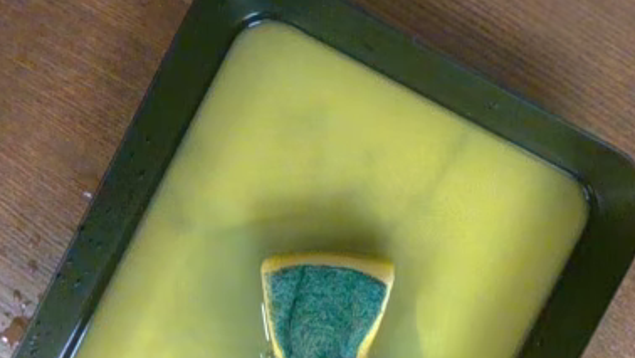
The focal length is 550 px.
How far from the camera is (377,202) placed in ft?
0.78

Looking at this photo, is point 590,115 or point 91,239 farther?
point 590,115

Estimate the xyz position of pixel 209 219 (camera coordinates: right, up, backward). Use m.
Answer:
(-0.047, -0.018, -0.242)

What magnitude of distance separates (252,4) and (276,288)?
0.11 meters

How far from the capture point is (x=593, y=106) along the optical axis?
239 mm

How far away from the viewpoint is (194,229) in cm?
24.2

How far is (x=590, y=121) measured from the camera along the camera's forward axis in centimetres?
23.8

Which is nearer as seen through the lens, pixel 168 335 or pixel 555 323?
pixel 555 323

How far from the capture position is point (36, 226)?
0.25 meters

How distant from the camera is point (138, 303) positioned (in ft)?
0.79

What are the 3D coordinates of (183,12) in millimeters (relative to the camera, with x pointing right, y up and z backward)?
(-58, 73, -254)

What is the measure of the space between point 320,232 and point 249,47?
3.38 inches

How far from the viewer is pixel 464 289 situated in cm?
23.3

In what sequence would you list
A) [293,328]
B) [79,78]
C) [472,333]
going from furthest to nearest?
[79,78] > [472,333] > [293,328]

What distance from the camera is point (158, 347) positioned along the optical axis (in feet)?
0.79

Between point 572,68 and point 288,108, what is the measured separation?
5.04 inches

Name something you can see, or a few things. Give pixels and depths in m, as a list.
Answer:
- black-rimmed dish (145, 179): 0.230 m

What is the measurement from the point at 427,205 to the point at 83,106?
0.16 meters
